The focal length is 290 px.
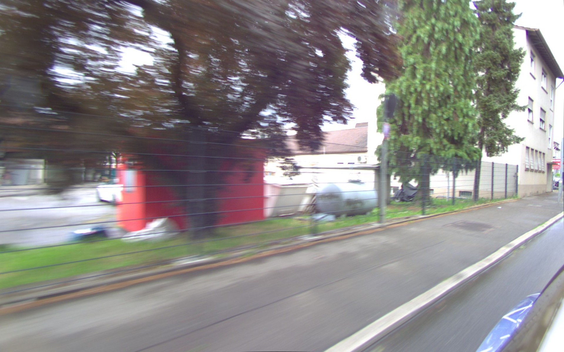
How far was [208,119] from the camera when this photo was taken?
18.2ft

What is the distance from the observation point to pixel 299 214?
1101 cm

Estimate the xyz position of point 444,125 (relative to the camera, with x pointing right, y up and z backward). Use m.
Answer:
(6.76, 1.83, -11.84)

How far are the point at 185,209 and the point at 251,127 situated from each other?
2.46 m

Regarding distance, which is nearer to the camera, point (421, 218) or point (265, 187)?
point (421, 218)

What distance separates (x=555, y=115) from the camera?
23.8m

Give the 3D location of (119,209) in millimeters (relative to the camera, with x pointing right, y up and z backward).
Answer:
(-4853, -1087, -8942)

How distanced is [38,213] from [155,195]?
6.86m

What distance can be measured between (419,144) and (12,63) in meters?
12.5

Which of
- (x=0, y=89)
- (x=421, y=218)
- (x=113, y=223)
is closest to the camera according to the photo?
(x=0, y=89)

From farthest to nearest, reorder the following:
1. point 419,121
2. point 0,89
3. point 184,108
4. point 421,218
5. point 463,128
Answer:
point 419,121
point 463,128
point 421,218
point 184,108
point 0,89

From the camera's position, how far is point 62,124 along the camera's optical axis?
418 centimetres

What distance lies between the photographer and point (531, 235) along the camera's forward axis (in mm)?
6831

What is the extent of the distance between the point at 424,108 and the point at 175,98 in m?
10.5

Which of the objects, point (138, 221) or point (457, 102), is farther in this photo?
point (457, 102)

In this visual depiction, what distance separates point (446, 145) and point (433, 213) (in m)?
4.17

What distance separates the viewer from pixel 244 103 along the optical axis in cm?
549

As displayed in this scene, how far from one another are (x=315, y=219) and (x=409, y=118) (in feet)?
21.0

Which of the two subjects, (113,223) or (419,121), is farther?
(419,121)

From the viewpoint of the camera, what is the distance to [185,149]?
17.4ft

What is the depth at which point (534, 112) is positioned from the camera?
62.9ft

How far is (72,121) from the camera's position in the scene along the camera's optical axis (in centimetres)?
475

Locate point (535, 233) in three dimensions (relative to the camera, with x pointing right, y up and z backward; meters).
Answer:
(6.32, -1.43, -7.16)
